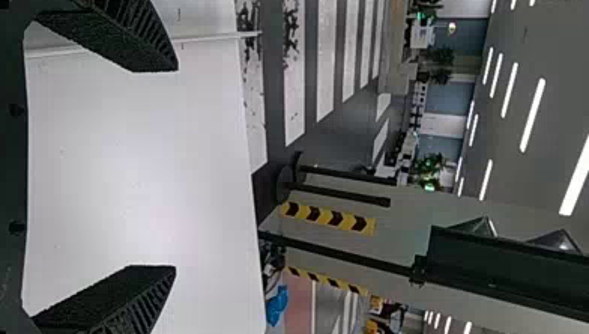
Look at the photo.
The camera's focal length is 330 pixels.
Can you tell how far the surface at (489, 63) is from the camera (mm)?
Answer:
It's about 10930 millimetres away.
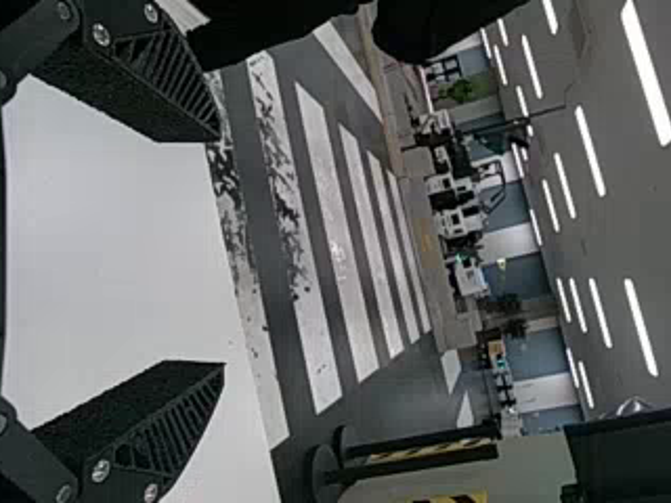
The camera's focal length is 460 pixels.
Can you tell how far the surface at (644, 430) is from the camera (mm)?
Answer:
It's about 1248 millimetres away.
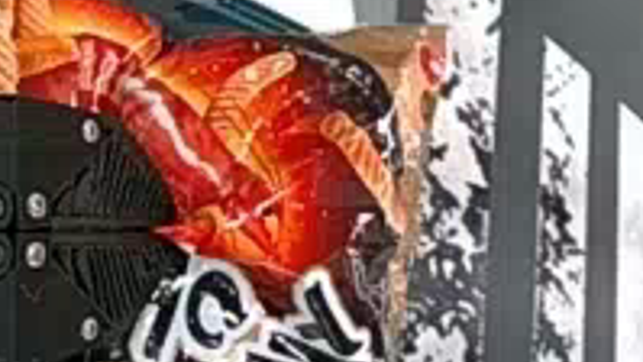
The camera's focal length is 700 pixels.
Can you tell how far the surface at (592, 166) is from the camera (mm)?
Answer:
It's about 2778 millimetres away.
